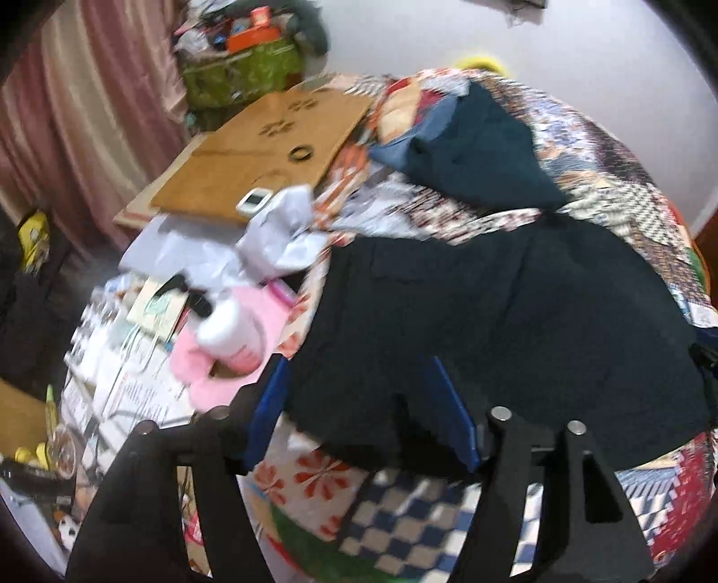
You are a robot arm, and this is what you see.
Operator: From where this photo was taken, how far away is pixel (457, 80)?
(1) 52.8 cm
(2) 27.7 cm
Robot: (1)
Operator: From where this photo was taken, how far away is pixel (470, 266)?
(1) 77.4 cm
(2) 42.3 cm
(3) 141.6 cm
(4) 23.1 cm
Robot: (4)
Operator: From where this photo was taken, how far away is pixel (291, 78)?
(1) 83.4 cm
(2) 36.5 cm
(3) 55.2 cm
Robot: (1)
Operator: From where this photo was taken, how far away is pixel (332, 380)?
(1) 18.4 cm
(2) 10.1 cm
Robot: (1)
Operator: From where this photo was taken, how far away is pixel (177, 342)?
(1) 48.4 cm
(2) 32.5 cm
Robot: (2)
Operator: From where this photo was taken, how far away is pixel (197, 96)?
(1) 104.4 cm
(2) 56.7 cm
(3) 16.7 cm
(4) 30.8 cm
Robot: (1)
